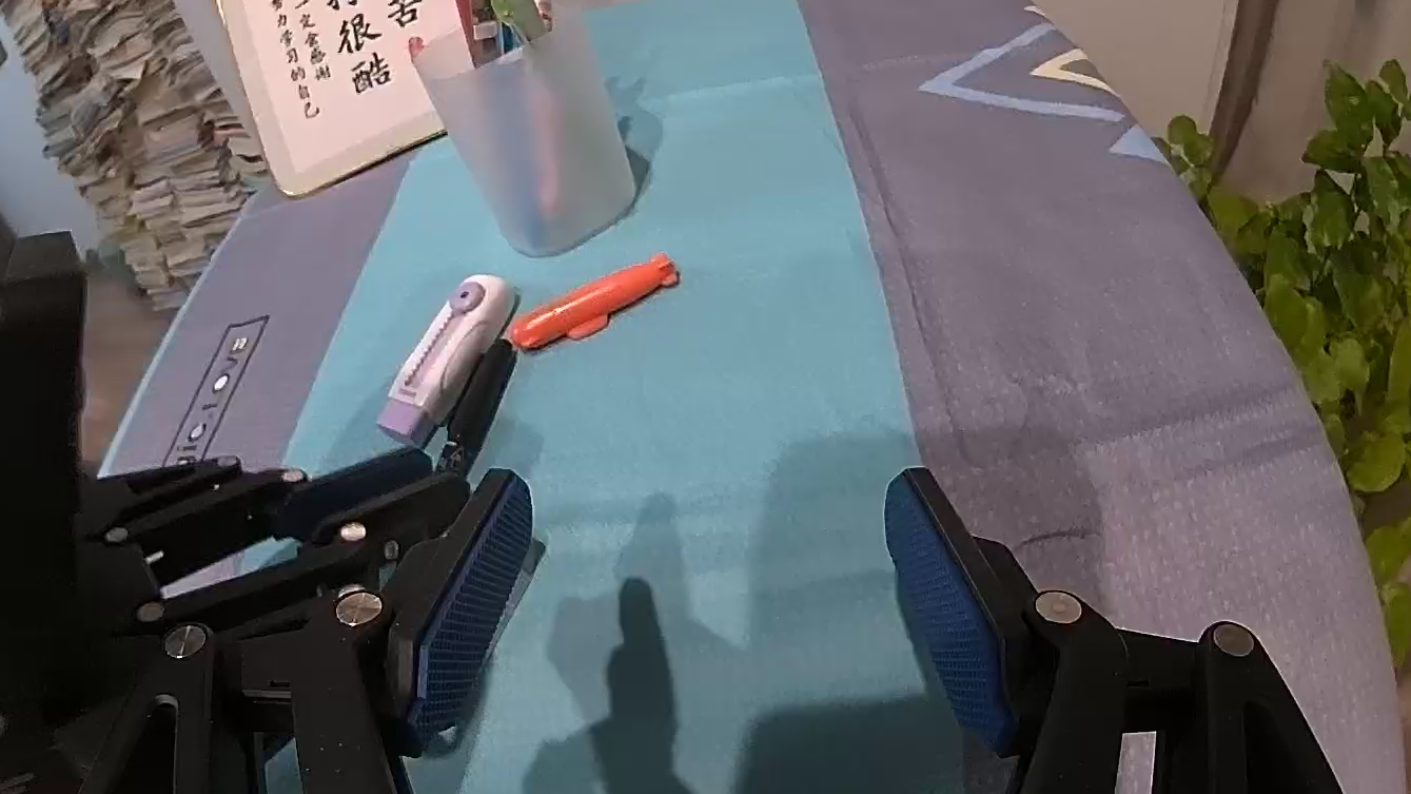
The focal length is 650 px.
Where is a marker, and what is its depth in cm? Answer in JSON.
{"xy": [596, 301], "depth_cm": 24.4}
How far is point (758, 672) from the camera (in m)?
0.150
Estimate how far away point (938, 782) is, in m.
0.119
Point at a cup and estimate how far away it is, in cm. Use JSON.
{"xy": [539, 148], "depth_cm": 24.5}
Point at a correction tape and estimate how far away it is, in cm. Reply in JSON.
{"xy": [449, 359], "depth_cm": 23.2}
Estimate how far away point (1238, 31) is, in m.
0.539
